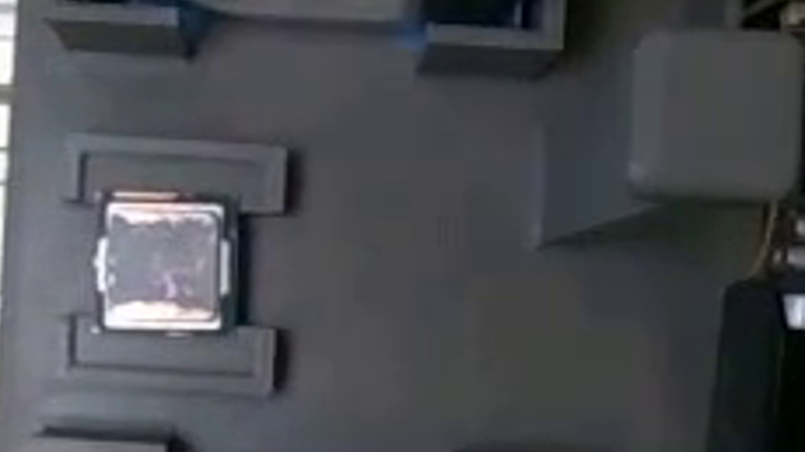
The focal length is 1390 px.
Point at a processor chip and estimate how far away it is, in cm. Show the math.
Location: (162, 250)
Edge pixels: (95, 262), (232, 267)
Size in pixels = sqrt((232 - 95)^2 + (267 - 262)^2) = 137 px
True size: about 3.5 cm
Distance from the camera = focal length * true size / size in pixels = 1390 * 3.5 / 137 = 35.5 cm
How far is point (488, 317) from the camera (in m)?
0.37
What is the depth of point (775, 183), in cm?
23.3
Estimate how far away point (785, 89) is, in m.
0.23
